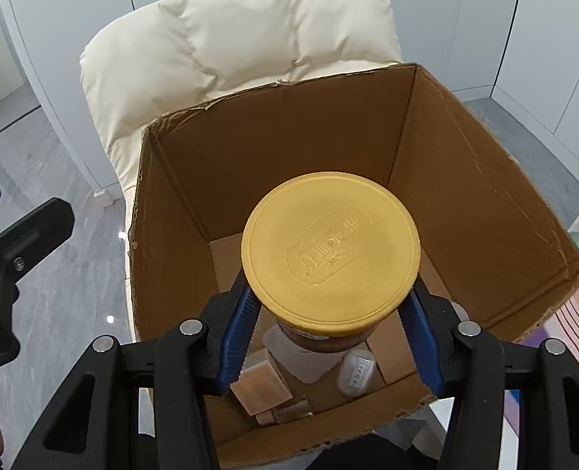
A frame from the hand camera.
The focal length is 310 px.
the open cardboard box at pixel (500, 199) z distance from camera: 229 millimetres.
the tan block at pixel (260, 387) rearward offset from the yellow lid at pixel (330, 247): 194 millimetres.
distant one of the small bottle at pixel (358, 369), the spot at (260, 99): The small bottle at pixel (358, 369).
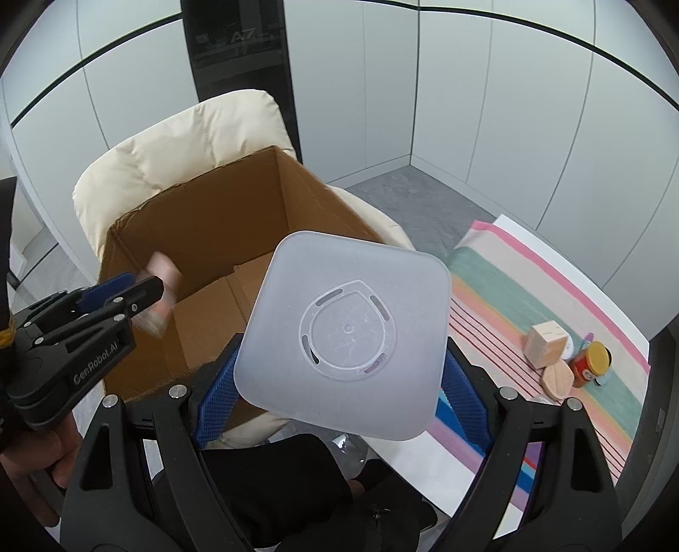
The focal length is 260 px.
the tub at pixel (346, 331) z distance from camera: 98 millimetres.
the spot at (553, 283) rearward offset from the spot at (389, 322): 290 millimetres.
distant one of the spot at (304, 61), the spot at (511, 189): The spot at (511, 189).
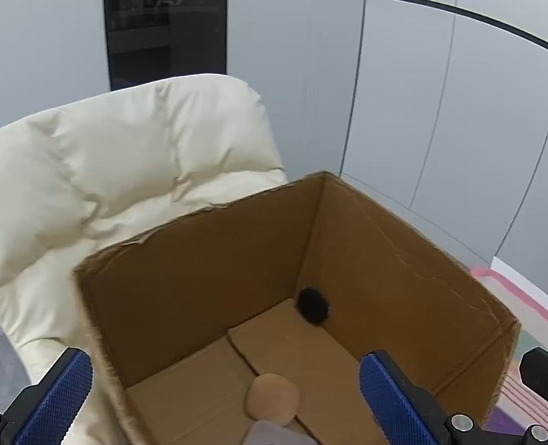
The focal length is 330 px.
the cream padded chair at pixel (99, 177) z distance from camera: 383 millimetres.
the open cardboard box at pixel (413, 241) rearward offset from the spot at (51, 408): 254 millimetres.
distant one of the tan puff at pixel (272, 396), the spot at (313, 287): The spot at (313, 287).
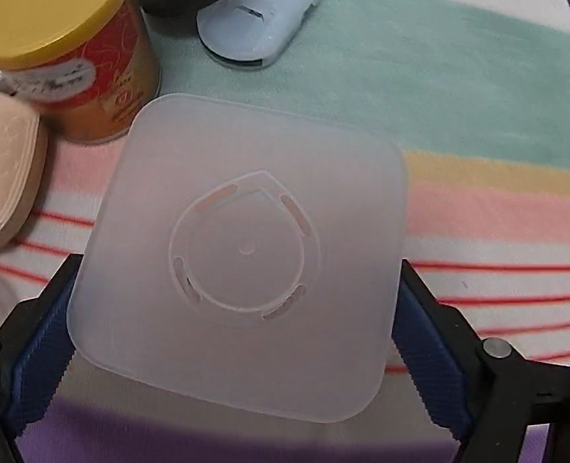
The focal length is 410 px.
the pale blue case at pixel (263, 16) z distance from camera: 150 millimetres.
the frosted square lid at pixel (246, 258) rearward offset from the spot at (46, 375): 23 millimetres.
distant one of the spot at (173, 13), the spot at (401, 270): The spot at (173, 13).
